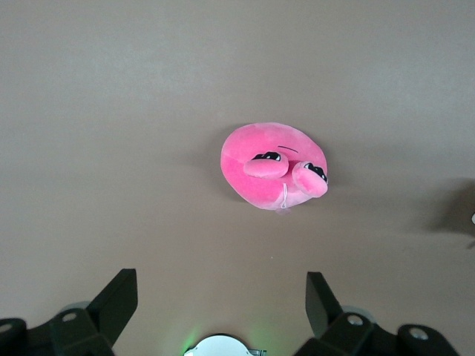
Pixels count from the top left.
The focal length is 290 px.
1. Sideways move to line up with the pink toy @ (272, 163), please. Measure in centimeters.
right: 5.6
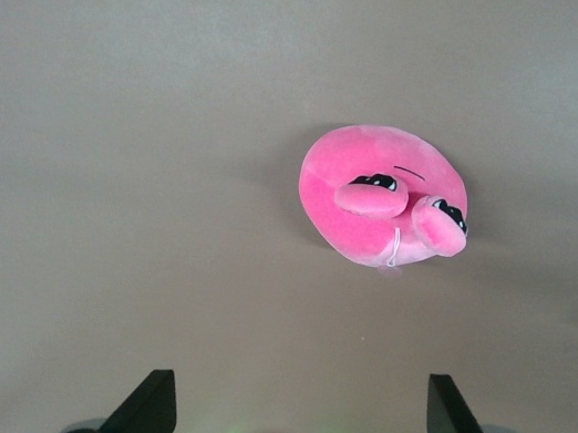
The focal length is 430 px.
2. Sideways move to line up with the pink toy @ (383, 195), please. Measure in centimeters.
right: 5.7
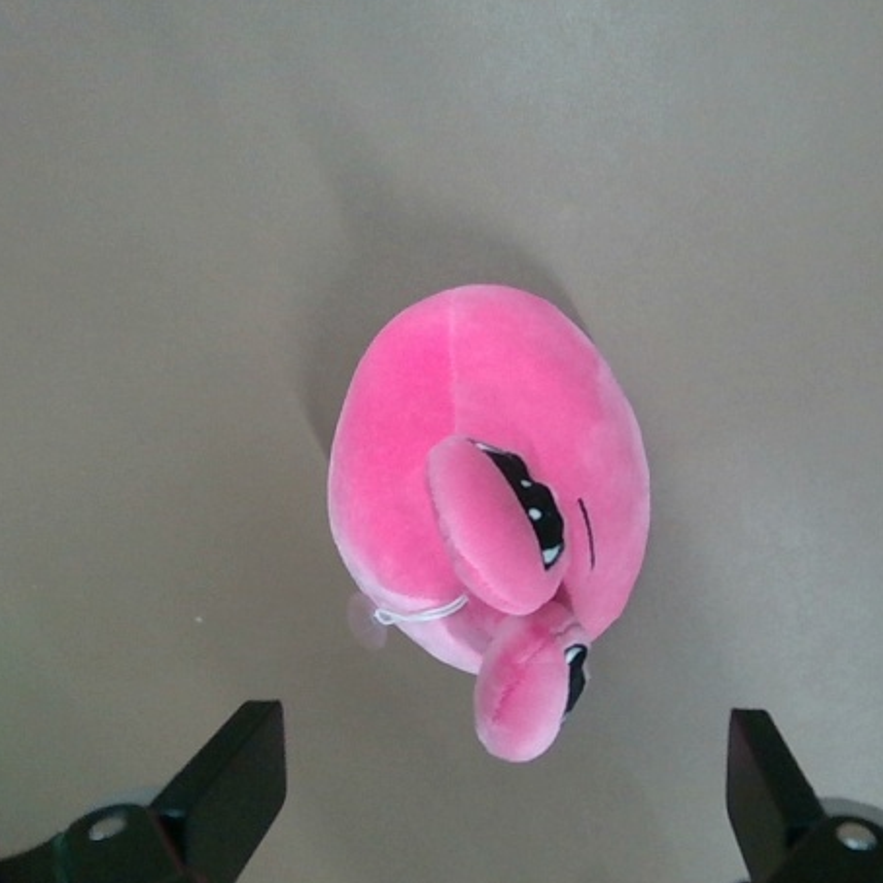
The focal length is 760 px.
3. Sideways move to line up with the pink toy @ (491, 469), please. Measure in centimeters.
left: 1.1
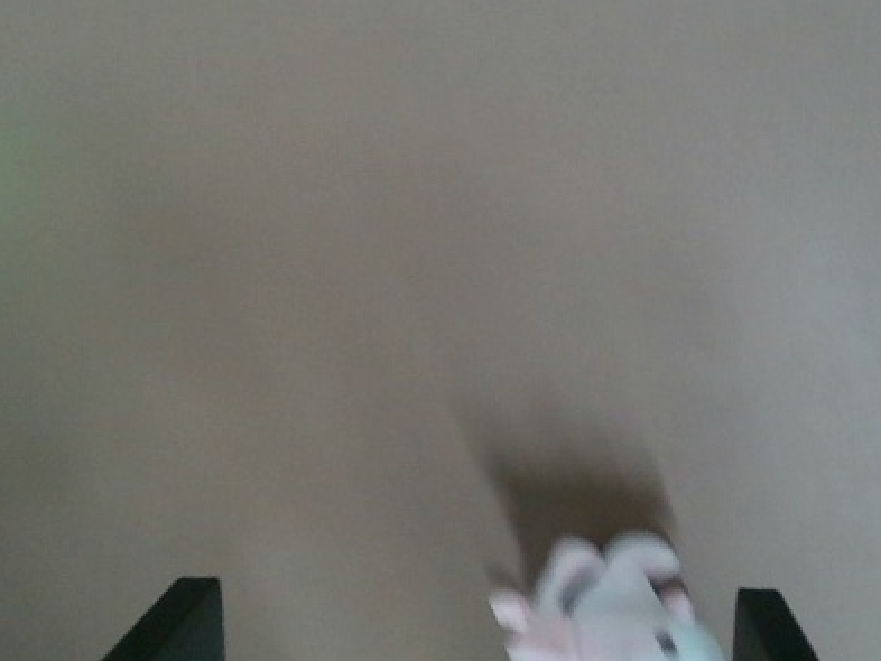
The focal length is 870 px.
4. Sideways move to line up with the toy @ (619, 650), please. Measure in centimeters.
right: 6.3
